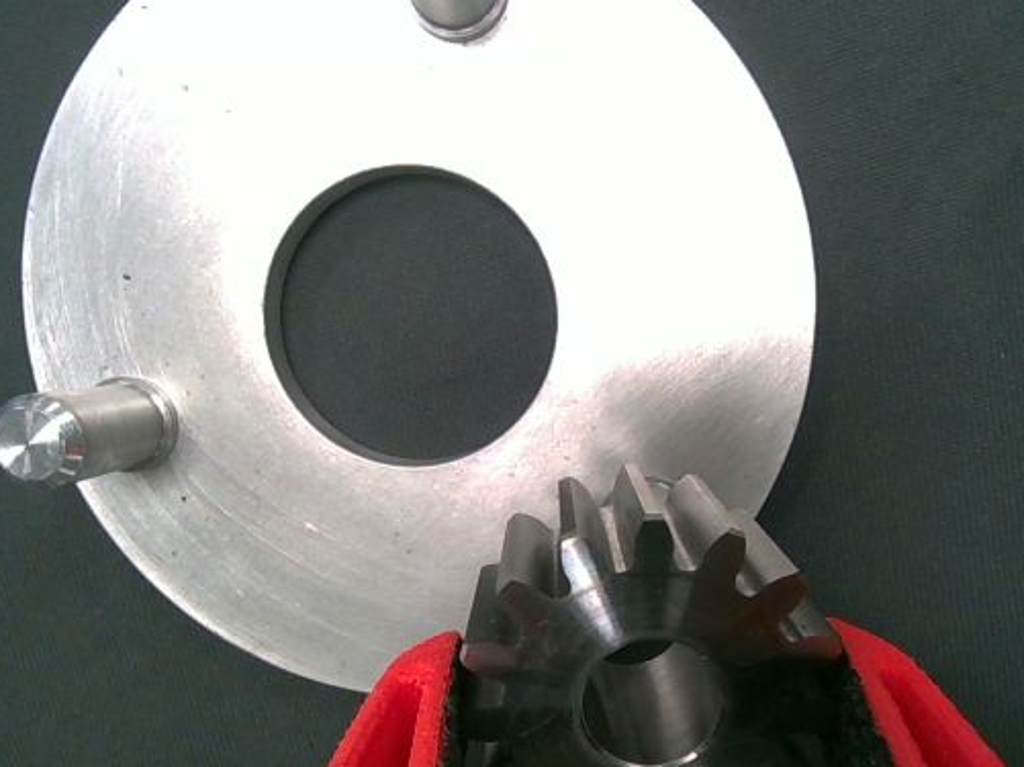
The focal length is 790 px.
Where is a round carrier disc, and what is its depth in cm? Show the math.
Location: (178, 234)
Edge pixels: (27, 328), (812, 328)
Span in the image = 812 - 27 = 785 px
Physical span ≈ 13.8 cm
Depth = focal length * physical span / span in the image = 790 * 13.8 / 785 = 13.9 cm
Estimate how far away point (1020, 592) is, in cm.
14.6
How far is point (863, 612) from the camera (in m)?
0.146
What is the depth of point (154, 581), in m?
0.146
